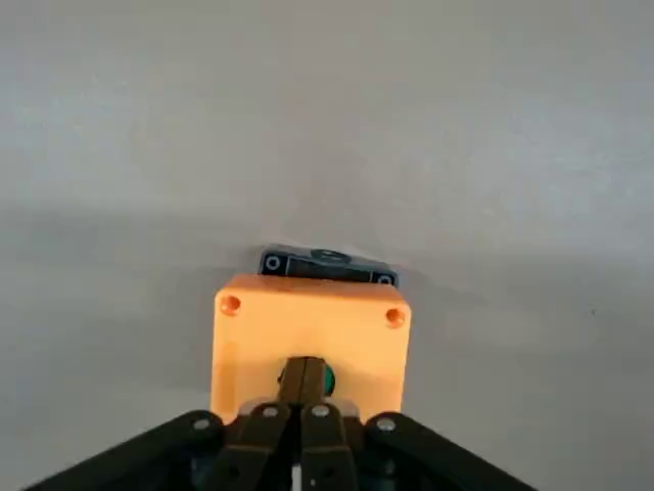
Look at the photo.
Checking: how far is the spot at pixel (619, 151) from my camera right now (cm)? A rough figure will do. Around 23 cm
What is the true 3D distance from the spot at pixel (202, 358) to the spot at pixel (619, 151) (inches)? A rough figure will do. Around 11 in
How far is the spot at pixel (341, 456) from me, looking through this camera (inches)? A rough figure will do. Around 3 in
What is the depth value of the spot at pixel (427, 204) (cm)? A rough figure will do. Around 23 cm
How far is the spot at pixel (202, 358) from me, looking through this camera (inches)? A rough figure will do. Around 9 in
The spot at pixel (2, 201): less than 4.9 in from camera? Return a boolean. False
